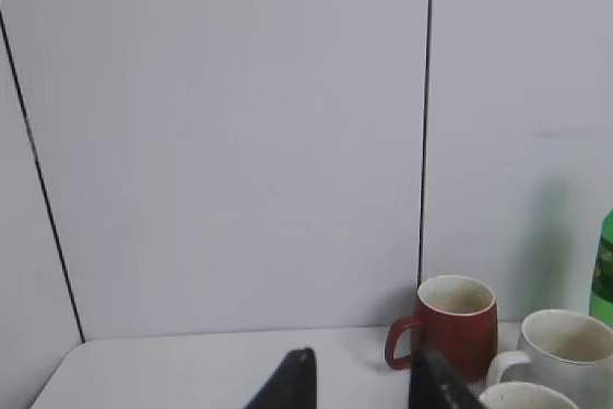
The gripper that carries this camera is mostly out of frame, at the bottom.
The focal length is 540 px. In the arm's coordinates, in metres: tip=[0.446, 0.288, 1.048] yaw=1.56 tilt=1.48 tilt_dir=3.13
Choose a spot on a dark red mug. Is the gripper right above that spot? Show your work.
Dark red mug: pixel (455, 317)
Going straight down, the gripper lands: below the image
Offset right in the image ≈ 0.101 m
Offset up in the image ≈ 0.345 m
Image right, in the arm's axes = (cos(yaw), sin(yaw)) = (cos(1.56), sin(1.56)) = (0.011, 1.000)
Image up, in the arm's axes = (-sin(yaw), cos(yaw)) = (-1.000, 0.011)
Move = offset right · image right + offset up · image up = 0.101 · (0.011, 1.000) + 0.345 · (-1.000, 0.011) = (-0.344, 0.105) m
New position = tip + move = (0.446, 0.288) + (-0.344, 0.105) = (0.102, 0.393) m
Distance to move = √((-0.344)² + 0.105²) = 0.360 m
Lined up (within 0.02 m)? 0.360 ≥ 0.02, so no
